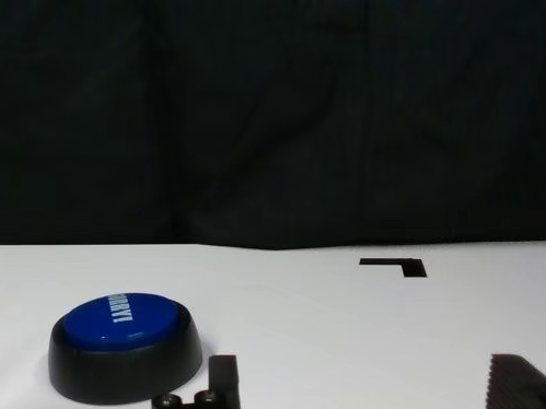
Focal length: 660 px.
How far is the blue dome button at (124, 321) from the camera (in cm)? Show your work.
True size ≈ 6.2 cm
Edge pixels: (65, 330), (178, 314)
Apparent size = √((178 − 65)² + (330 − 314)²) = 114 px
Distance = focal length × true size ÷ apparent size = 660 × 6.2 ÷ 114 = 35.9 cm
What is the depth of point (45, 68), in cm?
55.8
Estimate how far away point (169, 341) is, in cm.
35.4
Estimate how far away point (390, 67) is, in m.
0.495
